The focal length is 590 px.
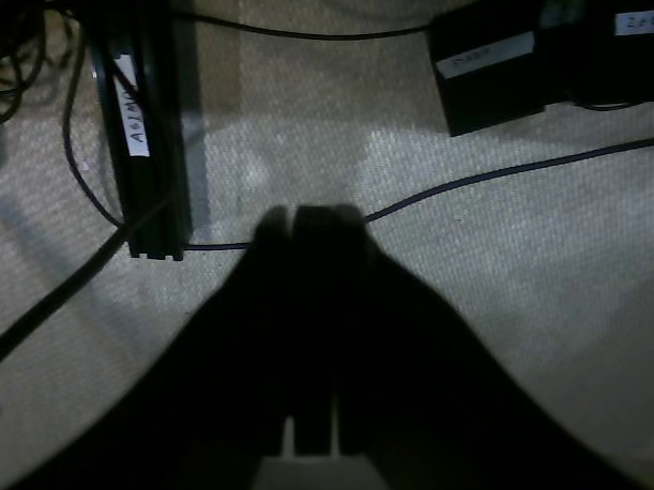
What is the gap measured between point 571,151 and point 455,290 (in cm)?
23.3

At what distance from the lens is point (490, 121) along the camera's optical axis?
58.0 centimetres

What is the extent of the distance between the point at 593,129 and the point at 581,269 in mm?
196

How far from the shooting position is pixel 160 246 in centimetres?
68.0

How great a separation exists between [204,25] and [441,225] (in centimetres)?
33.8

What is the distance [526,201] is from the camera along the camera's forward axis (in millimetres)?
674

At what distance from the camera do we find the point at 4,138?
26.40 inches

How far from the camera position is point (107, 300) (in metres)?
0.830

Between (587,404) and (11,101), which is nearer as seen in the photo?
(11,101)

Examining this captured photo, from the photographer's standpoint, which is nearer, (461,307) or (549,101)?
(549,101)

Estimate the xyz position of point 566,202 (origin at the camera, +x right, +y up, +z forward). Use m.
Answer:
(0.278, 0.049, 0.668)

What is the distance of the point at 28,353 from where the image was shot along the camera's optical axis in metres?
0.910

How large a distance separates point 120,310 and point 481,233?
509 millimetres

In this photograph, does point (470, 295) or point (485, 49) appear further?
point (470, 295)

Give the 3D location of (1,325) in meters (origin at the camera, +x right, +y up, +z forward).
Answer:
(-0.468, -0.118, 0.868)

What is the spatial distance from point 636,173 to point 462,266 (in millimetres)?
226

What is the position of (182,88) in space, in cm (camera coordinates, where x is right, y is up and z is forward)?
(-14.7, 16.0, 62.1)

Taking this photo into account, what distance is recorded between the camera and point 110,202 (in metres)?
0.710

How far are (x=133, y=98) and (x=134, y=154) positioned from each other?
0.060 meters

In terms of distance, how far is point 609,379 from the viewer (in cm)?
85.0

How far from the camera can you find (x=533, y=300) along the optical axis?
30.14 inches
